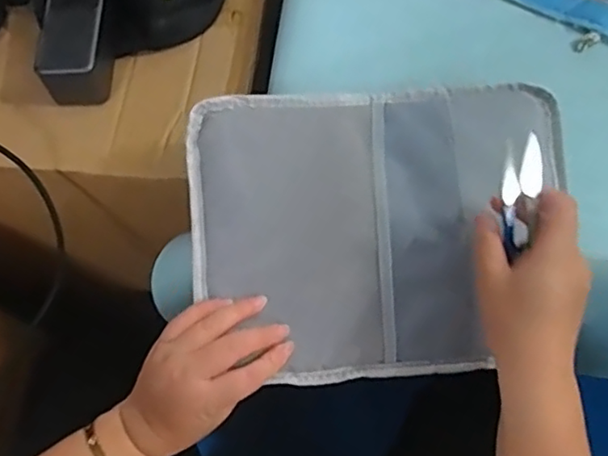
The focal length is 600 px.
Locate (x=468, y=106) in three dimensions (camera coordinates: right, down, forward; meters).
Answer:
(0.129, -0.094, 0.469)

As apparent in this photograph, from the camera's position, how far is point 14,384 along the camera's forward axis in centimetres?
70.6

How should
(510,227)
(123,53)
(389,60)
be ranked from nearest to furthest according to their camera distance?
(510,227)
(389,60)
(123,53)

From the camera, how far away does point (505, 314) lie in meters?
0.385

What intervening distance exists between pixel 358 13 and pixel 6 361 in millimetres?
549

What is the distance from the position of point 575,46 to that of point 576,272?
0.282 m

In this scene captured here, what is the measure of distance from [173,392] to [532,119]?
0.340 meters

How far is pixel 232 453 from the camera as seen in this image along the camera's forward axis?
3.491 ft

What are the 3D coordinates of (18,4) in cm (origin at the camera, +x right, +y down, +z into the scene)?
(-30.4, -23.7, 66.6)

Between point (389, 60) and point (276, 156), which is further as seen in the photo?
point (389, 60)

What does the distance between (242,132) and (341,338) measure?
177 mm

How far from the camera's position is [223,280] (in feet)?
1.527

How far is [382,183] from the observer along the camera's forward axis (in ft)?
1.521

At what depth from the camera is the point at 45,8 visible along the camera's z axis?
23.51 inches

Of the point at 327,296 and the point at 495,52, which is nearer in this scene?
the point at 327,296

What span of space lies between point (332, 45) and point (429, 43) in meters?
0.088

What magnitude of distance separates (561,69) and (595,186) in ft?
0.390

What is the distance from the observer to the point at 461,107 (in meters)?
0.469

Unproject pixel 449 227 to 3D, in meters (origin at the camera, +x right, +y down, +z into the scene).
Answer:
(0.111, 0.000, 0.454)

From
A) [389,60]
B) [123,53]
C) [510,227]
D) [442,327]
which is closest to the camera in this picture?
[510,227]

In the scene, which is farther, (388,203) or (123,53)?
(123,53)

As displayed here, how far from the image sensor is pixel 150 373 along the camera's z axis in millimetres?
441

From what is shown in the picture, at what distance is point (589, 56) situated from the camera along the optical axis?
1.806 feet
